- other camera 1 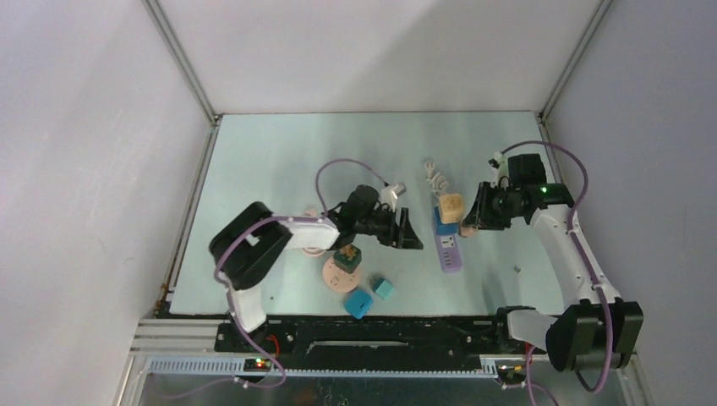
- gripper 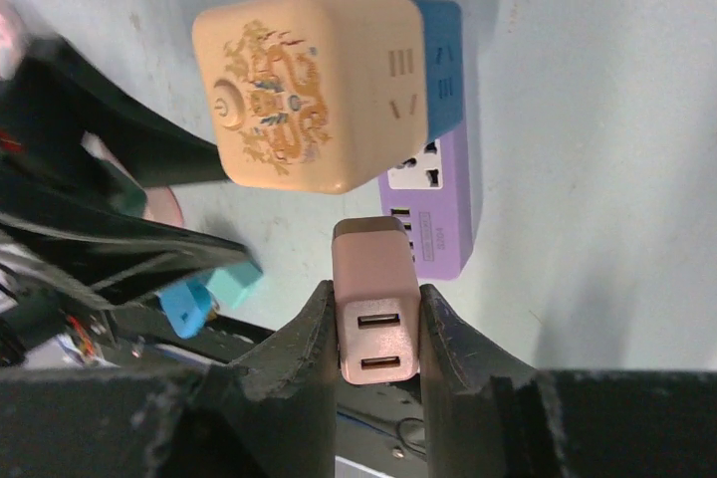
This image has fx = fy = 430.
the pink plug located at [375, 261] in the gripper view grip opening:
24 millimeters
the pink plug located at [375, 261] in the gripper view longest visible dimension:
55 millimeters
